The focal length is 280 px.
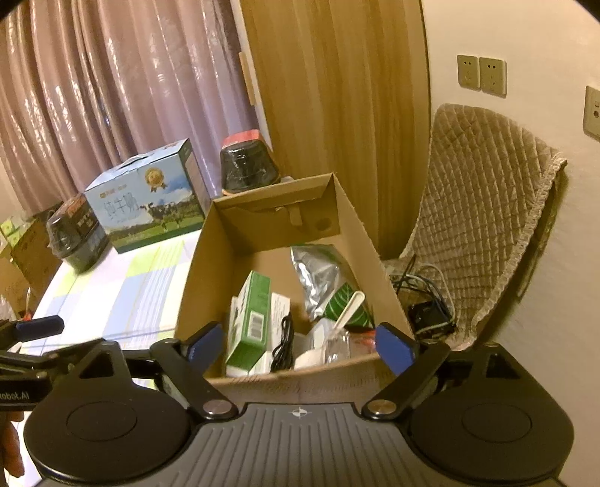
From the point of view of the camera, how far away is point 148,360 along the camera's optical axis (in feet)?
0.247

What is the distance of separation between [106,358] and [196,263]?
0.272 meters

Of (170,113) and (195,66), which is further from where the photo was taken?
(170,113)

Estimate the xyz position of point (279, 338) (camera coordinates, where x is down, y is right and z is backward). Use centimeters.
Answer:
(8.2, -2.1, -29.3)

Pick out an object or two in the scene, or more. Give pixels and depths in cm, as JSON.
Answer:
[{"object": "cardboard box", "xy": [195, 270], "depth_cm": 32.5}]

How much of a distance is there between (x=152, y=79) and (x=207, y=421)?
1563 millimetres

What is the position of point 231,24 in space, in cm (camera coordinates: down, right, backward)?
(-113.5, -32.3, -96.1)

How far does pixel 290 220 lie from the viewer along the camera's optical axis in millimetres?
471

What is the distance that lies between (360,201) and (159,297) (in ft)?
2.064

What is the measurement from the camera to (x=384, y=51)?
0.558 metres

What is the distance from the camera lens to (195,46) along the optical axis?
3.249 ft

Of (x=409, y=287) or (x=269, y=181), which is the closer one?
(x=269, y=181)

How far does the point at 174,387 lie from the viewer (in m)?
0.064

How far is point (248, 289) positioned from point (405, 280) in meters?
0.593

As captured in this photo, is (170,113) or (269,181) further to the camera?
(170,113)

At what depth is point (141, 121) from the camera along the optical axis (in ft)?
3.780

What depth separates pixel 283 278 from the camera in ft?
1.484

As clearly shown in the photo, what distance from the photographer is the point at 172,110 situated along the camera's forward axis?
1.174 meters
